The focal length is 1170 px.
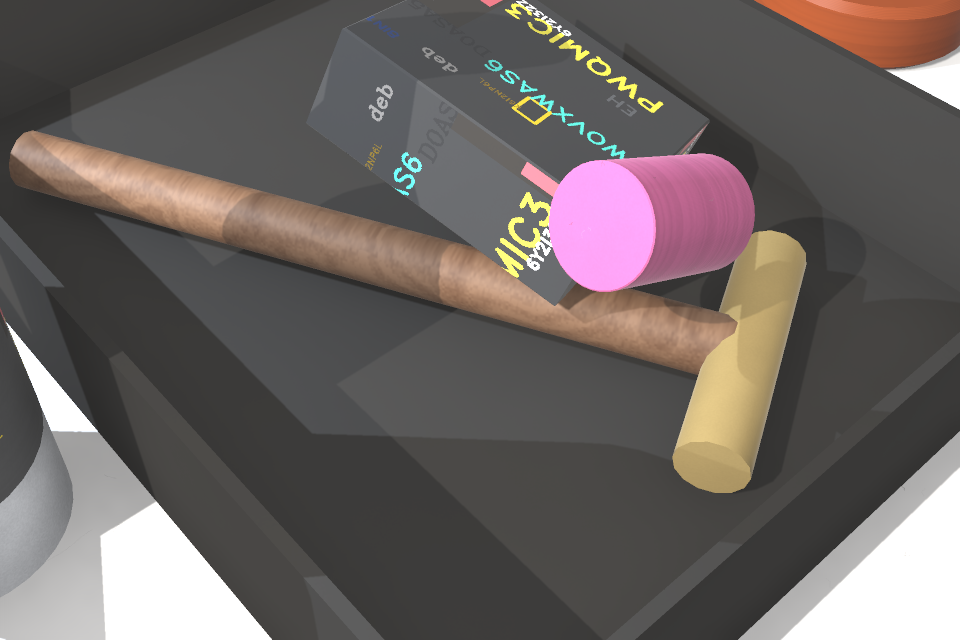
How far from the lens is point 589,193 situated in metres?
0.36

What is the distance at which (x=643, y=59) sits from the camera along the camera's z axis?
549 mm

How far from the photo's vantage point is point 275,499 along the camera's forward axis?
1.320 feet

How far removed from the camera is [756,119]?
0.51m

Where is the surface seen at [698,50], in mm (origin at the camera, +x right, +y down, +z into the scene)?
(97, -119, 519)

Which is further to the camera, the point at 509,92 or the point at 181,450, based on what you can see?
the point at 509,92

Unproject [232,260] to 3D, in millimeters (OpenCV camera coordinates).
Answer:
(-101, -24, 481)

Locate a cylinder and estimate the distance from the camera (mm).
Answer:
[649, 219], 350 mm

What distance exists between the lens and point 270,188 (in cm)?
51.2

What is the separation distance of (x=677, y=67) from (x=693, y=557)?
243 mm

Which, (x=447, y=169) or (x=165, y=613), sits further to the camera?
(x=447, y=169)

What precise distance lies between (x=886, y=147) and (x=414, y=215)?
194 mm

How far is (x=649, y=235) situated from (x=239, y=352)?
176 mm

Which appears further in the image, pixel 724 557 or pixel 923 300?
pixel 923 300

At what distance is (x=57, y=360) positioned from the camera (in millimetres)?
416

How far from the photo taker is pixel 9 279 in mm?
410

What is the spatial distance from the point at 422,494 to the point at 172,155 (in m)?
0.22

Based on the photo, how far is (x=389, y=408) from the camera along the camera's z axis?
43.0cm
